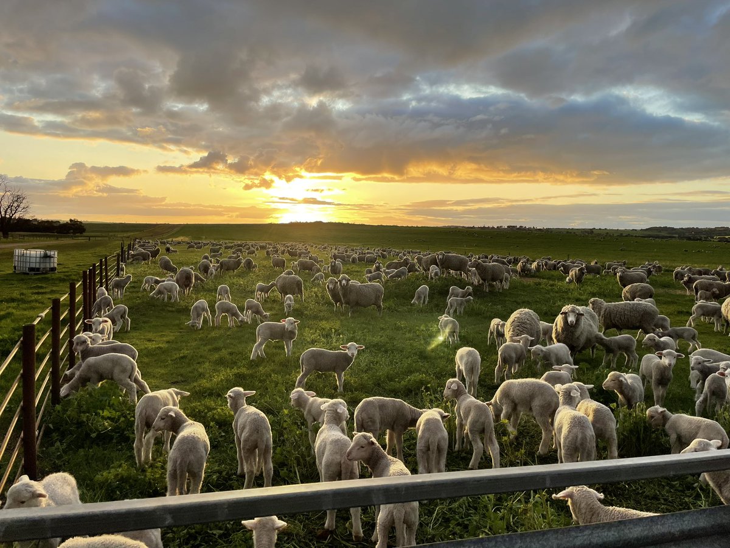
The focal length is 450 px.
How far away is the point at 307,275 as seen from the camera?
1292 inches

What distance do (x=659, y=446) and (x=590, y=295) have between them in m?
20.3

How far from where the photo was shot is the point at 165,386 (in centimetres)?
1073

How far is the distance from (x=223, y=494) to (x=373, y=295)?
18359 millimetres

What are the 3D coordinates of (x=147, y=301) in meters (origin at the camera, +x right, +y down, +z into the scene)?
(-9.94, 1.27, 20.80)

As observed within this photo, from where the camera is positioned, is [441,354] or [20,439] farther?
[441,354]

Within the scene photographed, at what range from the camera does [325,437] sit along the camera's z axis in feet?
19.3

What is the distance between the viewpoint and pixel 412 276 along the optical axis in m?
28.8

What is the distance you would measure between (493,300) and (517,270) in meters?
16.4

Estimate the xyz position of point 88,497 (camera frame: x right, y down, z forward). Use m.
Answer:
(-3.54, 2.86, 5.82)

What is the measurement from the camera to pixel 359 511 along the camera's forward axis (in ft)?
17.5

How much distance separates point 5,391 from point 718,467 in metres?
11.7

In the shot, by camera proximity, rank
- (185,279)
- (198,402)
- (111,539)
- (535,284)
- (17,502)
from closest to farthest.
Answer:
1. (111,539)
2. (17,502)
3. (198,402)
4. (185,279)
5. (535,284)

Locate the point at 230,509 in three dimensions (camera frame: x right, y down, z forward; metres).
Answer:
(-0.64, 1.11, 2.15)

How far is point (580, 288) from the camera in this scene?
28.4 meters

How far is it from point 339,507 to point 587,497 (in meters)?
3.63

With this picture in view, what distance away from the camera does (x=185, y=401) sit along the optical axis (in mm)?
9484

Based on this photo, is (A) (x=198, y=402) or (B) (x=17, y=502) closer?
(B) (x=17, y=502)

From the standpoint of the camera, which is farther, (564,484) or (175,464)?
(175,464)

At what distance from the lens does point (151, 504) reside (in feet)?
6.86

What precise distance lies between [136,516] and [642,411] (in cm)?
858

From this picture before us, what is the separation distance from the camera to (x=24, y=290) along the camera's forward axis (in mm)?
22891

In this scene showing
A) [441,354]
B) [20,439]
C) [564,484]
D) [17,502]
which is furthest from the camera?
[441,354]
